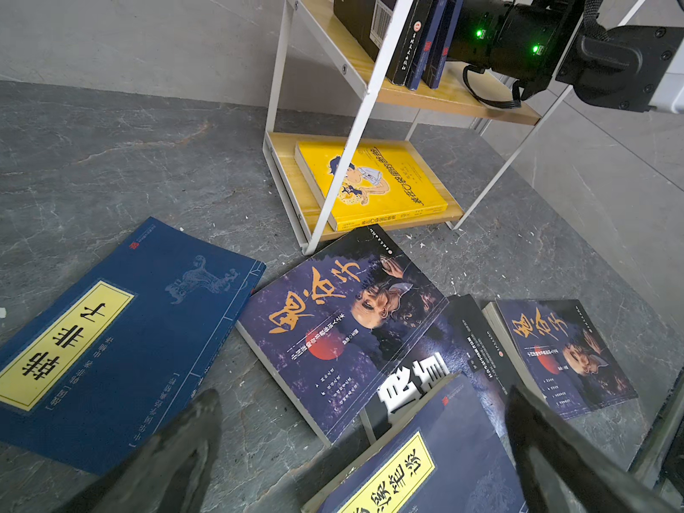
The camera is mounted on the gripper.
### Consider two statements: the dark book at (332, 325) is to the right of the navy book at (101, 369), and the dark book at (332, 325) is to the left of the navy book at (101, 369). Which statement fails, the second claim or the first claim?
the second claim

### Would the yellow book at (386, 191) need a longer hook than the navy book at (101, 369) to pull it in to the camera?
yes

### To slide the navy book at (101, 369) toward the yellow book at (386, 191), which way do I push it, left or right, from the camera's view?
right

